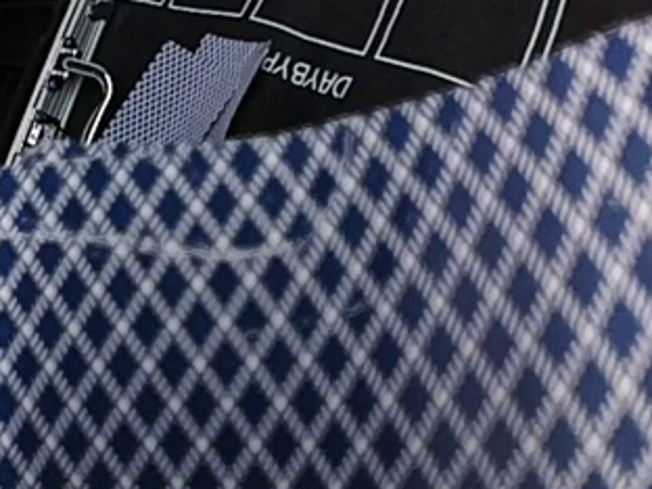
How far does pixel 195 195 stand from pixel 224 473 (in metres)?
0.022

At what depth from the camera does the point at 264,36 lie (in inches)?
13.93

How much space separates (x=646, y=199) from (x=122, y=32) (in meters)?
0.417

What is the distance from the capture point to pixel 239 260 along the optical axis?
5.4 centimetres

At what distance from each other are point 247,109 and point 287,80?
25 mm

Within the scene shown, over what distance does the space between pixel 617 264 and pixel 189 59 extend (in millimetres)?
340

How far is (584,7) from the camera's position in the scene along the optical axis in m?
0.275

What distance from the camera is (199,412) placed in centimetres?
5.3

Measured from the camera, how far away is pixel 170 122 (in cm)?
35.4

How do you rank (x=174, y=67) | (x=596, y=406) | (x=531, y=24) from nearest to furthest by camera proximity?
(x=596, y=406) < (x=531, y=24) < (x=174, y=67)

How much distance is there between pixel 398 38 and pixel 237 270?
11.23 inches

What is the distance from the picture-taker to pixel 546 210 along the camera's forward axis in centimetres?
5.1

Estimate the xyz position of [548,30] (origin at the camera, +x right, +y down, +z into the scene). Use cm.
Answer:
(9.5, -8.9, 28.3)

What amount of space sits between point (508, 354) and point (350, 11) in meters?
0.310

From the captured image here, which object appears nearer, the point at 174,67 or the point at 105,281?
the point at 105,281

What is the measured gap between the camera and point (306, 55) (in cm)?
34.1

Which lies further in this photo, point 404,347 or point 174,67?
point 174,67

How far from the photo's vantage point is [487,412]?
5.1 centimetres

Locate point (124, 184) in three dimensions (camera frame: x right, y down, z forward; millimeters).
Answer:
(-16, -5, 56)

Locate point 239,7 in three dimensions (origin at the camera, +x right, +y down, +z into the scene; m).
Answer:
(-0.045, -0.129, 0.371)

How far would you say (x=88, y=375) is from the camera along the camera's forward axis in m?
0.054

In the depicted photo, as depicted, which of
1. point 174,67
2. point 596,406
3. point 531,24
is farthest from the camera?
point 174,67

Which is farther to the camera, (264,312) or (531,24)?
(531,24)
